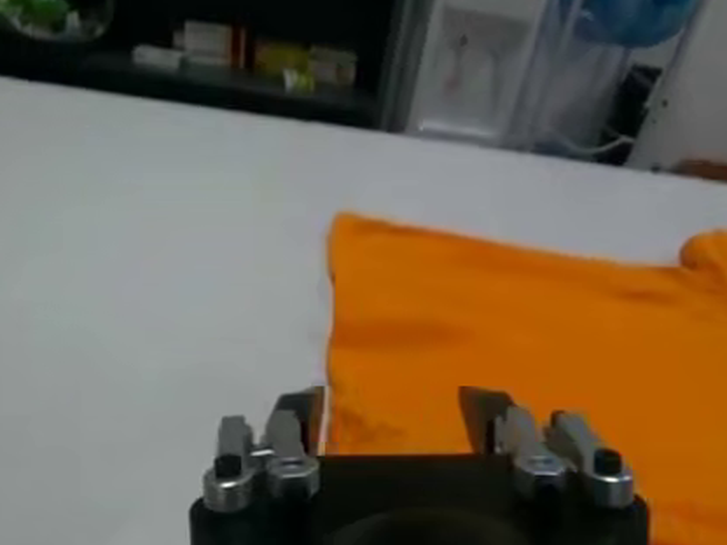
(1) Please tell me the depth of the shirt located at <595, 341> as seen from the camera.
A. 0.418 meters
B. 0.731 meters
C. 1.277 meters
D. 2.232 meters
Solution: A
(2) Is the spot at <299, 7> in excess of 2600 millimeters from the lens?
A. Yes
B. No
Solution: B
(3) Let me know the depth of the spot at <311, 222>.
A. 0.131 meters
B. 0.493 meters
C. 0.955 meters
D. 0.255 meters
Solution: B
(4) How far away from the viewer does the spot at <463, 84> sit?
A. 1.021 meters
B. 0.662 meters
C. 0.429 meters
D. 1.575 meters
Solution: D
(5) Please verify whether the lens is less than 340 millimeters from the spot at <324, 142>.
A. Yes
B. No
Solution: B
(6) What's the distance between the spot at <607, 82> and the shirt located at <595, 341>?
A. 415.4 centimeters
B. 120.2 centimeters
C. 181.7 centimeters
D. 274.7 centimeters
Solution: C
